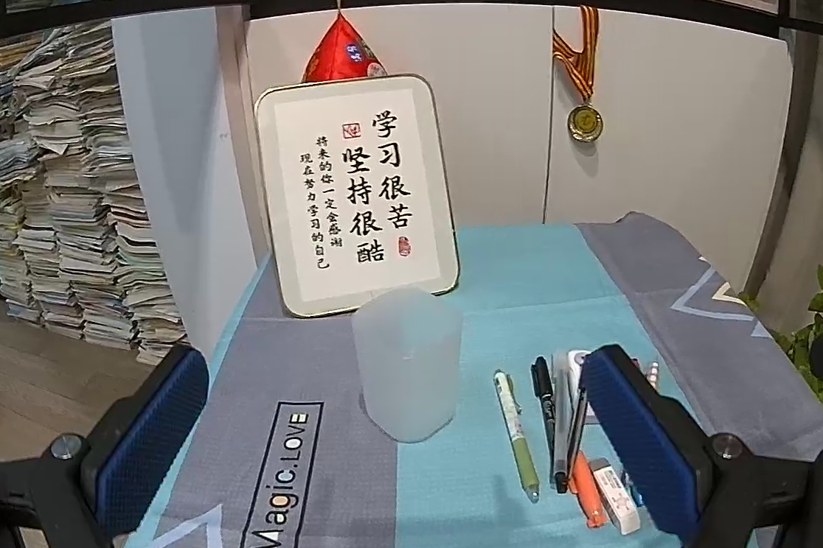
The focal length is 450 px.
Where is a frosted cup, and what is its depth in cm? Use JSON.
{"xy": [406, 332], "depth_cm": 32.5}
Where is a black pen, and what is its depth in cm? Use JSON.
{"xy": [541, 378], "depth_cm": 35.2}
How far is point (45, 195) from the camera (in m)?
0.93
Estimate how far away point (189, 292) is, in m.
0.88
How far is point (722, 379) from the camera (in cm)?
32.1
